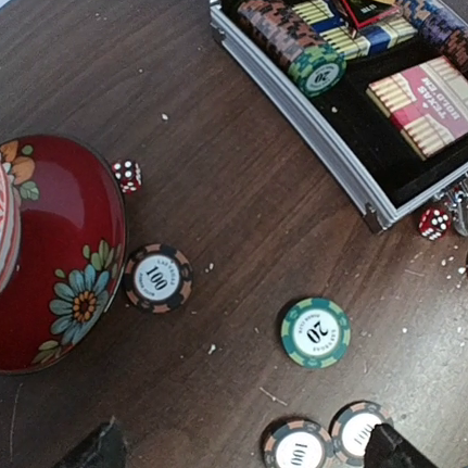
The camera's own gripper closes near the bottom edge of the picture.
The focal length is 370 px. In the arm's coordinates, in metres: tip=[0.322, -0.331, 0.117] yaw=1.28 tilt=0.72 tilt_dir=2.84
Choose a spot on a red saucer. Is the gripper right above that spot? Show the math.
Red saucer: pixel (63, 285)
Going straight down, the gripper lands at: (242, 406)
Error right in the picture ≈ -0.108 m
Error up in the picture ≈ 0.066 m
Picture right, in the arm's axes = (cos(yaw), sin(yaw)) = (cos(1.28), sin(1.28)) = (0.287, 0.958)
Picture up, in the arm's axes = (-sin(yaw), cos(yaw)) = (-0.958, 0.287)
Move = error right · picture right + error up · picture up = -0.108 · (0.287, 0.958) + 0.066 · (-0.958, 0.287) = (-0.094, -0.085) m
New position = tip + move = (0.322, -0.331) + (-0.094, -0.085) = (0.228, -0.416) m
Length of the move = √((-0.094)² + (-0.085)²) = 0.127 m
Lined up (within 0.02 m)? 0.127 ≥ 0.02, so no
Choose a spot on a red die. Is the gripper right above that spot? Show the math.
Red die: pixel (434, 222)
Going straight down, the gripper lands at: (242, 406)
Error right in the picture ≈ 0.121 m
Error up in the picture ≈ 0.106 m
Picture right, in the arm's axes = (cos(yaw), sin(yaw)) = (cos(1.28), sin(1.28)) = (0.287, 0.958)
Picture up, in the arm's axes = (-sin(yaw), cos(yaw)) = (-0.958, 0.287)
Move = error right · picture right + error up · picture up = 0.121 · (0.287, 0.958) + 0.106 · (-0.958, 0.287) = (-0.067, 0.146) m
New position = tip + move = (0.322, -0.331) + (-0.067, 0.146) = (0.255, -0.185) m
Length of the move = √((-0.067)² + 0.146²) = 0.161 m
Lined up (within 0.02 m)? 0.161 ≥ 0.02, so no
